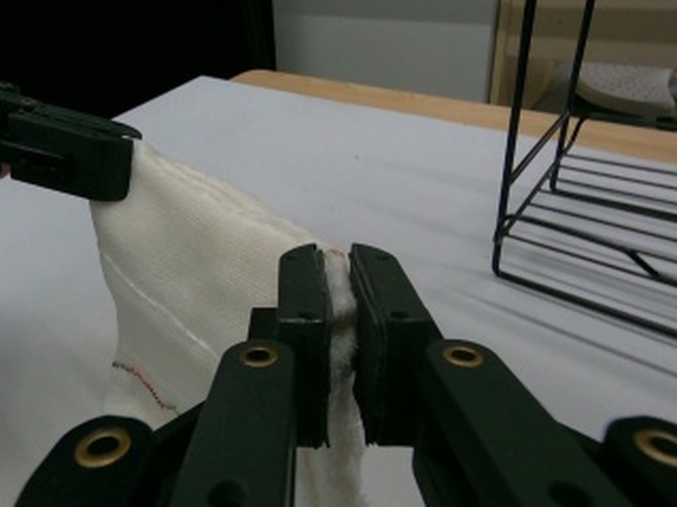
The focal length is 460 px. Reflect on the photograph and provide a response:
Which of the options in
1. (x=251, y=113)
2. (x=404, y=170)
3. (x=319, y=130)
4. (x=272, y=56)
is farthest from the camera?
(x=272, y=56)

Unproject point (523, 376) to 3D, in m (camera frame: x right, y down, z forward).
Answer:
(0.091, 0.062, 0.240)

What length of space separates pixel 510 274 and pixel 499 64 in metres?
1.326

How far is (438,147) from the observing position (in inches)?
16.86

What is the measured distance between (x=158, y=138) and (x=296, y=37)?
1470mm

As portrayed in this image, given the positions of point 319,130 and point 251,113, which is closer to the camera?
point 319,130

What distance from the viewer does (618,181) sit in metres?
0.363

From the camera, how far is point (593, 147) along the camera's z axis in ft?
1.451

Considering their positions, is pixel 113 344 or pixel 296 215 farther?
pixel 296 215

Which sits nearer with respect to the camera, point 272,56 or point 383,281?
point 383,281

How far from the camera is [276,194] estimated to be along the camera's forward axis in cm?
39.2

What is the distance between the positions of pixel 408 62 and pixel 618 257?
1.437 m

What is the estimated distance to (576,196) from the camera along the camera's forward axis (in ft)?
1.147

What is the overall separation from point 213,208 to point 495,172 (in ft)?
1.004

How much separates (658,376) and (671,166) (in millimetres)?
210

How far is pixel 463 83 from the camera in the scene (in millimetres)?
1516

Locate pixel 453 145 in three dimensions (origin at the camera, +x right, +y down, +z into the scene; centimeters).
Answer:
(10.3, -9.8, 43.0)

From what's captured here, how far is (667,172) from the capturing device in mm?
365

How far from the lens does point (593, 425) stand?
0.218 m

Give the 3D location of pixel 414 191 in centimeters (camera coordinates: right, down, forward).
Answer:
(6.0, -4.9, 37.7)

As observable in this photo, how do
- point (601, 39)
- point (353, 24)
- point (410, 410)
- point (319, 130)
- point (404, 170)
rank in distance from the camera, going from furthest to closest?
1. point (353, 24)
2. point (601, 39)
3. point (319, 130)
4. point (404, 170)
5. point (410, 410)

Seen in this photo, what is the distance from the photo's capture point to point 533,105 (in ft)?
6.015

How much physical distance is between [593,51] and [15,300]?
4.839ft
